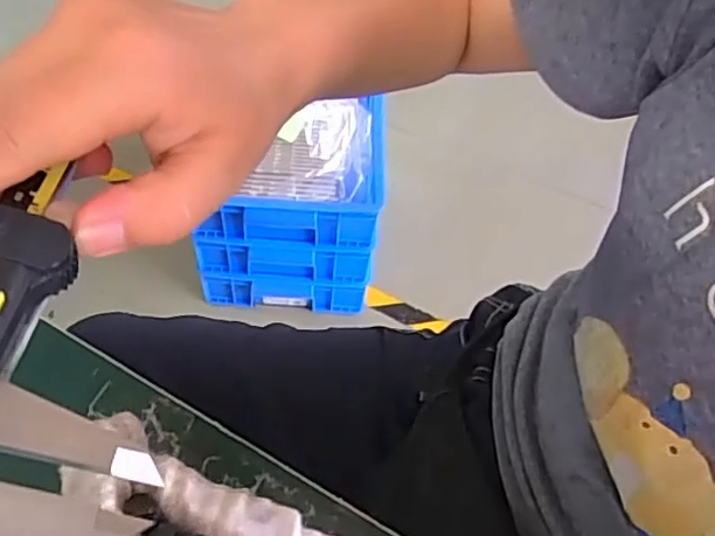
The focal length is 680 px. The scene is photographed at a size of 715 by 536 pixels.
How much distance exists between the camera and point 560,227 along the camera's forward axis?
112.7cm

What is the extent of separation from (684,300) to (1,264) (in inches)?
8.55

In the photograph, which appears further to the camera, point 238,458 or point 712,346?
point 238,458

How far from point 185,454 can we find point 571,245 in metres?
0.931

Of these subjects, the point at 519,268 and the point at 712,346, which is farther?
the point at 519,268

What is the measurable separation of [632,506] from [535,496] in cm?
9.1

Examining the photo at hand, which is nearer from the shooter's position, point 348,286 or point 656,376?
point 656,376

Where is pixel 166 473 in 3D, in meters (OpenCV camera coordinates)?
(-0.049, 0.053, 0.170)

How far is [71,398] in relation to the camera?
0.342 meters

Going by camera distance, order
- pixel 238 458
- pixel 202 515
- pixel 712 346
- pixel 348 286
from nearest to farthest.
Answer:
pixel 202 515 < pixel 712 346 < pixel 238 458 < pixel 348 286

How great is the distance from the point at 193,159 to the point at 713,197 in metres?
0.172

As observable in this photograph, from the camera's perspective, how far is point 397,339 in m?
0.582

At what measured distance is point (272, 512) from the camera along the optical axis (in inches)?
6.61

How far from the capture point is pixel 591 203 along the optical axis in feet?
3.614

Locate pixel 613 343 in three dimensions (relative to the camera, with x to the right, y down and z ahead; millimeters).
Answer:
(95, 28, 273)

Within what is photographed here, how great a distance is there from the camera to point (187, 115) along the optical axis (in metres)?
0.190

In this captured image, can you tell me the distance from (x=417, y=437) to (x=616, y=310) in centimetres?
19.3

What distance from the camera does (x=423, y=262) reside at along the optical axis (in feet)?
3.780

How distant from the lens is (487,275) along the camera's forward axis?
118.0 cm

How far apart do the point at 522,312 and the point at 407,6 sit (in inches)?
8.59

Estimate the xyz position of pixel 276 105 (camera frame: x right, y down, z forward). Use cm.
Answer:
(-2.8, -5.6, 23.0)

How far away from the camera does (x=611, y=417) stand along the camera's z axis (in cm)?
28.0

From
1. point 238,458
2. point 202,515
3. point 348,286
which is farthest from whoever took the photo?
point 348,286
